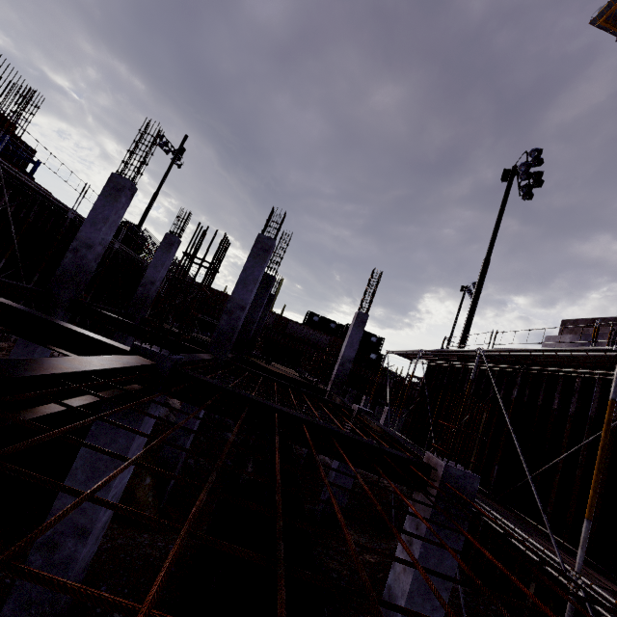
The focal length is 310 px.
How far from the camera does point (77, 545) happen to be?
13.3 ft

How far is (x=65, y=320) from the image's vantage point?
9.52 m

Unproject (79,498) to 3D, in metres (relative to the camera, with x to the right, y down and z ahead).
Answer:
(-0.97, 0.81, 1.31)

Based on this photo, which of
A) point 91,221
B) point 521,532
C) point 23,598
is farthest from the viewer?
point 91,221

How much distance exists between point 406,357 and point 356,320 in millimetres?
4304

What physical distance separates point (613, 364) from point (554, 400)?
2.05 m

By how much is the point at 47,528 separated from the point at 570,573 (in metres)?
7.51

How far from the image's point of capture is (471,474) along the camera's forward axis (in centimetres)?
473

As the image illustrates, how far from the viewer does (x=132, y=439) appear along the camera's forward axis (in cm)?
430

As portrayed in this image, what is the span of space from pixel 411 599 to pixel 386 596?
62 cm

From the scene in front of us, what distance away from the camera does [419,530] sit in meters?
4.68

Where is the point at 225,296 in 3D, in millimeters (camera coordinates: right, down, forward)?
(-11235, -1624, 41562)

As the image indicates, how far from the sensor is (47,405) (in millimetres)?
2639

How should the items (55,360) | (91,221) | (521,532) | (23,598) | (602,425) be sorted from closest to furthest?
(55,360)
(23,598)
(521,532)
(602,425)
(91,221)

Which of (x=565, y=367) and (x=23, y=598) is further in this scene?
(x=565, y=367)

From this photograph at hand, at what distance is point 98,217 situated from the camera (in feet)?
31.4

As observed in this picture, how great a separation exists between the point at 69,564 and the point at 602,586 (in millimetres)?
7931

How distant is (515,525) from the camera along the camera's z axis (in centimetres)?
664

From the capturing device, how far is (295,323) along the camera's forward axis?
42.1 metres

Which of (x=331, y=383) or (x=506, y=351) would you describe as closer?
(x=506, y=351)

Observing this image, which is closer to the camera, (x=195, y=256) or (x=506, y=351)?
(x=195, y=256)

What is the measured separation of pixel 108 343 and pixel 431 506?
4.74 meters

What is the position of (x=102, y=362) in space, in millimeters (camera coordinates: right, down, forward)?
(-2205, 573, 3305)
